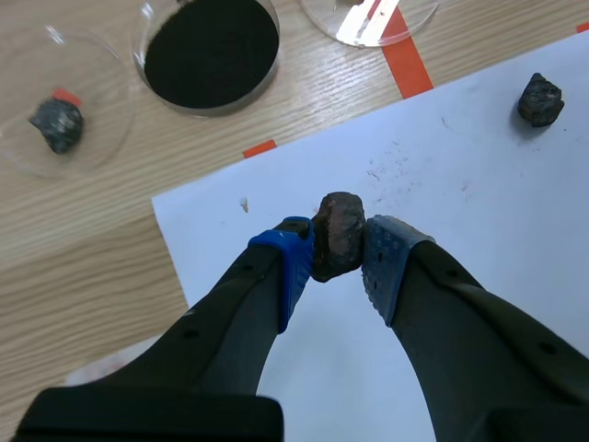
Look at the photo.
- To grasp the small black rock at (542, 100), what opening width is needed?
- About 0.023 metres
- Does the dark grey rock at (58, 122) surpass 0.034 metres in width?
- No
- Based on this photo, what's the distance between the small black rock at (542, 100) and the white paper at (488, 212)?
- About 0.065 metres
